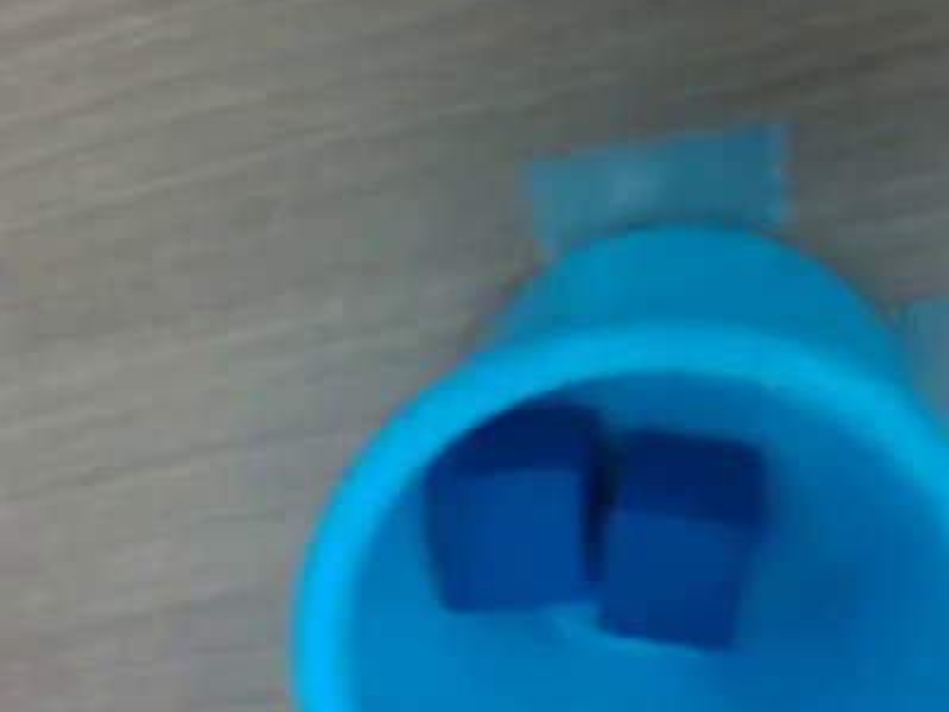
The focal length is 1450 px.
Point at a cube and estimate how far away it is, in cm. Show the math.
Pixel: (690, 494)
Edges: (664, 642), (698, 438)
Size in pixels = sqrt((698 - 664)^2 + (642 - 438)^2) = 207 px
Real size ≈ 3.5 cm
Depth = focal length * real size / size in pixels = 1450 * 3.5 / 207 = 24.5 cm
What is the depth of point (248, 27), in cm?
24.4
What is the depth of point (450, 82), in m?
0.244
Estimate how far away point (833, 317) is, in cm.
20.8
